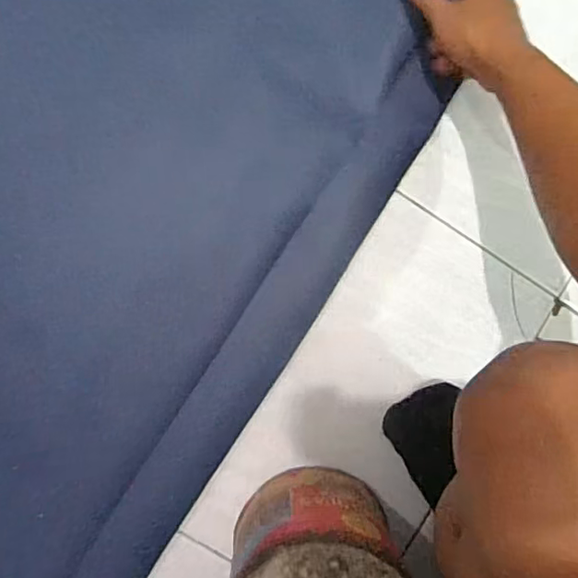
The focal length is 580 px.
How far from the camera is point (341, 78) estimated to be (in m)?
0.58

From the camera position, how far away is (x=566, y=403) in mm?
210

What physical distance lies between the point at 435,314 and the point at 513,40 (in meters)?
0.26

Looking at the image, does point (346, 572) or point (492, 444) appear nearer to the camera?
point (492, 444)

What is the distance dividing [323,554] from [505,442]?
9.53 inches

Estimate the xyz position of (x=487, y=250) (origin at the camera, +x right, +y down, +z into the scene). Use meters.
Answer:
(0.205, -0.040, 0.587)

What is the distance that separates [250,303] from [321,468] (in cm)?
17.8

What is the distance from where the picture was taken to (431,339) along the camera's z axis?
1.908 ft

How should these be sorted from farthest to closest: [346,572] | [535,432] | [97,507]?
[97,507] > [346,572] > [535,432]

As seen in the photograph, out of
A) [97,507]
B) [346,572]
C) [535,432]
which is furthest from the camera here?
[97,507]

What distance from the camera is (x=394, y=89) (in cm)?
58.0

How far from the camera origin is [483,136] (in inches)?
22.96

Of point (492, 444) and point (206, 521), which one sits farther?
point (206, 521)

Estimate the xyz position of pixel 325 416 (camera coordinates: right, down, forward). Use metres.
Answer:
(0.037, 0.126, 0.562)

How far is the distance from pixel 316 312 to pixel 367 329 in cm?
5.6

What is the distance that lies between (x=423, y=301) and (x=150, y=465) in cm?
31.7

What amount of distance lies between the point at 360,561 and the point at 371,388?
18.2cm

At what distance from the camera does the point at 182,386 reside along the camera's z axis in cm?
58.0

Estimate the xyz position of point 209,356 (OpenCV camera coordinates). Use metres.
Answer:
(-0.079, 0.068, 0.584)

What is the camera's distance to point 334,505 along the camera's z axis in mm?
467

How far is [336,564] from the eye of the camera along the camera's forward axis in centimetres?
41.8

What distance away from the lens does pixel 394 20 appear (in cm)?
57.3

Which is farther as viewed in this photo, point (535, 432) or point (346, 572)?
point (346, 572)
